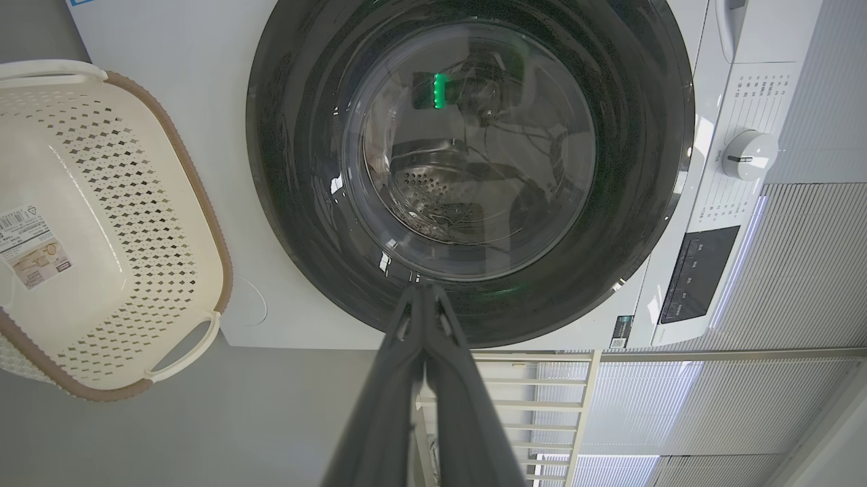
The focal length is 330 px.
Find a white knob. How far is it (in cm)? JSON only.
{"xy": [750, 151], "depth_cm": 30.9}
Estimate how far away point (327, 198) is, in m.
0.383
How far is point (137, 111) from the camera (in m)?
0.328
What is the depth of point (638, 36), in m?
0.274
